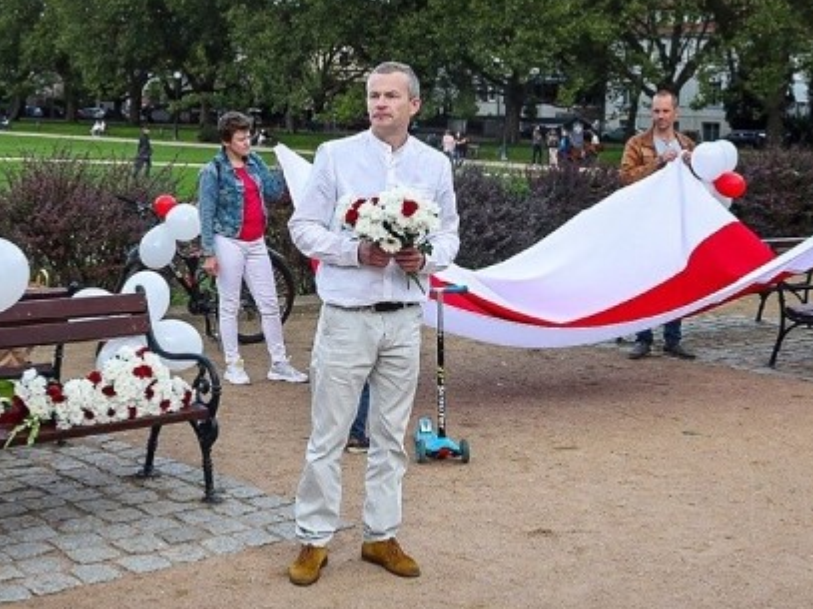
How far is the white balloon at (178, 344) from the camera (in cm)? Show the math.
Endpoints: (156, 321), (189, 365)
Real size: about 29.3 cm
Apparent size = sqrt((189 - 156)^2 + (365 - 321)^2) = 55 px
Focal length: about 1220 px
Depth = focal length * real size / apparent size = 1220 * 29.3 / 55 = 649.9 cm
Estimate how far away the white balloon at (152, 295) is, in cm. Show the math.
Endpoints: (126, 279), (166, 314)
Real size: about 30.9 cm
Apparent size = sqrt((166 - 126)^2 + (314 - 279)^2) = 53 px
Depth = focal length * real size / apparent size = 1220 * 30.9 / 53 = 711.3 cm
